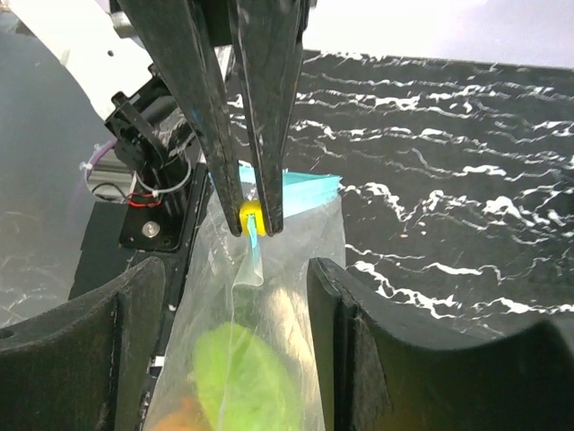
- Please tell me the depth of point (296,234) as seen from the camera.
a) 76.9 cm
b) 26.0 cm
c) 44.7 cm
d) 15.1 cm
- c
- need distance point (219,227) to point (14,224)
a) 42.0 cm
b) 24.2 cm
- b
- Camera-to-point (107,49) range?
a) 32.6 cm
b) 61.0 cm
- a
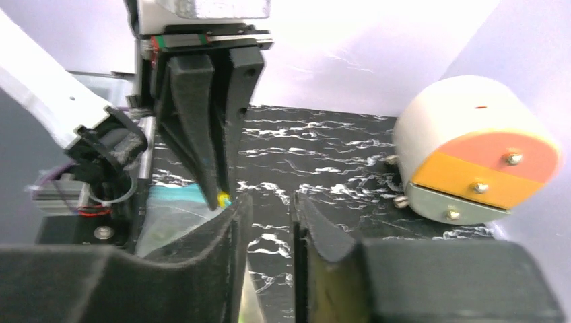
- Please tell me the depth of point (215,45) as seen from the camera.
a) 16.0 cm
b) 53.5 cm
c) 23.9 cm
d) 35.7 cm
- a
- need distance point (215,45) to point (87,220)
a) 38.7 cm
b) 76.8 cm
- a
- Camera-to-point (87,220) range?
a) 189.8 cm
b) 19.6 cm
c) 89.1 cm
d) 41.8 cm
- d
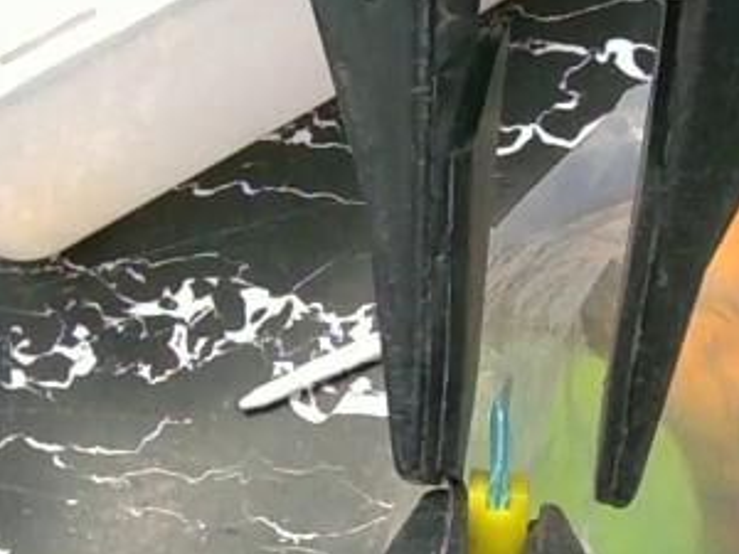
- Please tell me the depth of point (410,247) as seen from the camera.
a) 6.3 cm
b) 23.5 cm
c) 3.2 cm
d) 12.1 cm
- d
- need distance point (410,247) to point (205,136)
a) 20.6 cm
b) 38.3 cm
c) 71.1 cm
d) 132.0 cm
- b
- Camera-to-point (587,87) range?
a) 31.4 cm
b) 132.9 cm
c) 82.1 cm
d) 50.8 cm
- d
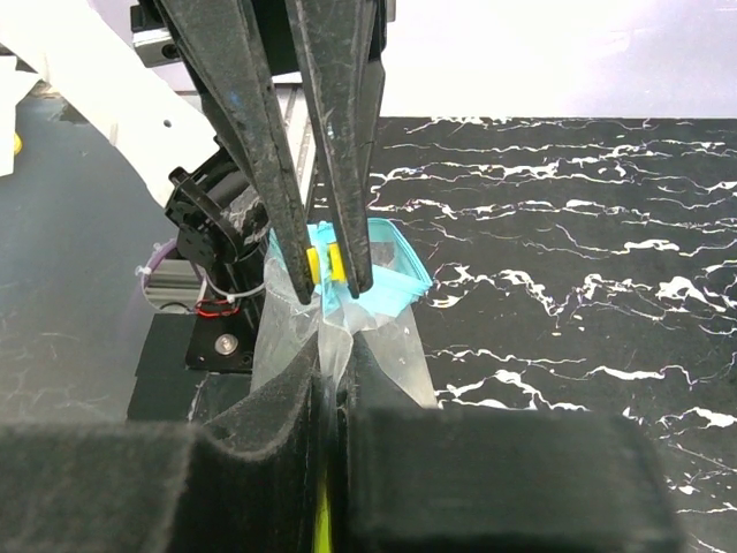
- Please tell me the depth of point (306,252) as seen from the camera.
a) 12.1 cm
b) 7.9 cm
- a
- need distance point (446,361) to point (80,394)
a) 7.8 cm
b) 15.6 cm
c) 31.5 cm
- c
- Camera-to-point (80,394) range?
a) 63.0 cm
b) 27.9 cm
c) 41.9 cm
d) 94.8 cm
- c
